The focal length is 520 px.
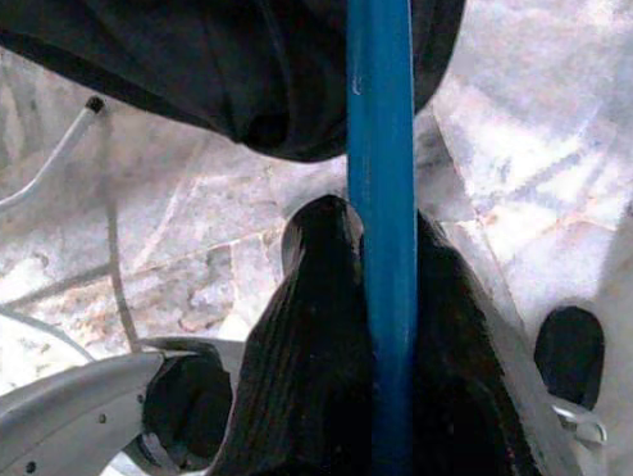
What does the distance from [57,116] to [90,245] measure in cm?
28.1

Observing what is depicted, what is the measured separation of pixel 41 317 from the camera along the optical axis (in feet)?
3.46

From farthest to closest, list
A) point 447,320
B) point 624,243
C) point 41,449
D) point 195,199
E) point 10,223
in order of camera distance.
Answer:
point 10,223
point 195,199
point 624,243
point 41,449
point 447,320

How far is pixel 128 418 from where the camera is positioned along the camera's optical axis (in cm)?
33.8

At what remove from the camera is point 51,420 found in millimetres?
296

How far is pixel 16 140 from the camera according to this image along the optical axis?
111.0cm

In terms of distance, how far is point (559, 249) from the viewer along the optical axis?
597mm

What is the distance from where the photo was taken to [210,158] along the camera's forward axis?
2.707 feet

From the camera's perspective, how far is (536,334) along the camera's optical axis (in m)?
0.61

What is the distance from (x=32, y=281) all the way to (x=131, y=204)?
0.33 meters

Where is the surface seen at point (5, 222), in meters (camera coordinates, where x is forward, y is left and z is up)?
(1.123, 0.666, 0.034)

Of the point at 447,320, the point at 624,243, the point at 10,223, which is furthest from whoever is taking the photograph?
the point at 10,223

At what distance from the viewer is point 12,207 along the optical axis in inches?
34.25

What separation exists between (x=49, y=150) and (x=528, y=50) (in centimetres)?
91.1

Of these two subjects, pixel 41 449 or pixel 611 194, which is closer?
pixel 41 449

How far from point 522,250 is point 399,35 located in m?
0.59

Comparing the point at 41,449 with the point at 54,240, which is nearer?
the point at 41,449

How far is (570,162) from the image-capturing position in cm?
59.1

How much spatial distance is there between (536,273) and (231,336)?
448 millimetres

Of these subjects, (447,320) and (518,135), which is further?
(518,135)

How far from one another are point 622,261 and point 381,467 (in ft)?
1.99

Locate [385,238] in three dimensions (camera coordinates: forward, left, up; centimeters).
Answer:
(6.5, -0.9, 0.0)

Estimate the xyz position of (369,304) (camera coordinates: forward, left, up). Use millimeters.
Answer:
(65, -7, -8)
